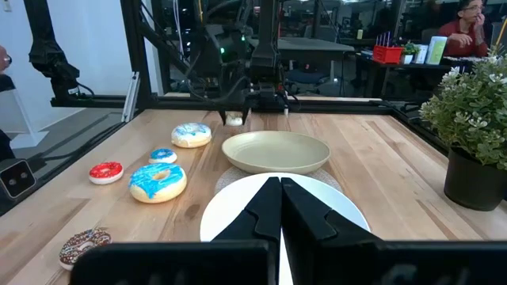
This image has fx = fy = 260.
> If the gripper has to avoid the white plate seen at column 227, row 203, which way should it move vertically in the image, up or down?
Up
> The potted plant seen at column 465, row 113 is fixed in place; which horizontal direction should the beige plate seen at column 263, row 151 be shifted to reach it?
Right
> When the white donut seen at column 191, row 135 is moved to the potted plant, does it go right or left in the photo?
Right
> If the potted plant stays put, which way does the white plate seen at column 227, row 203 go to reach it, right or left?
Right
